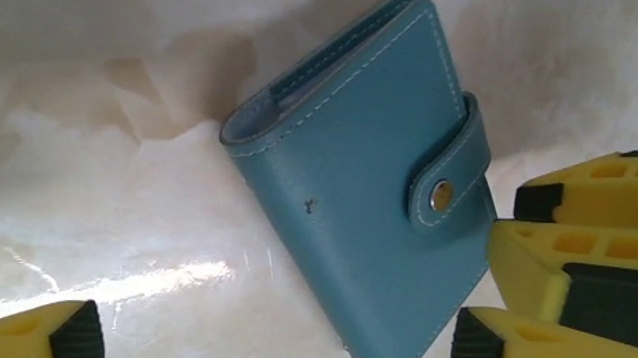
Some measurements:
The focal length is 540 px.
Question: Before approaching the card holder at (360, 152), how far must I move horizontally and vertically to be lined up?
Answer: Right by 2.2 cm, then up by 0.3 cm.

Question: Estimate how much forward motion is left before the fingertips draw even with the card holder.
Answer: 6.0 cm.

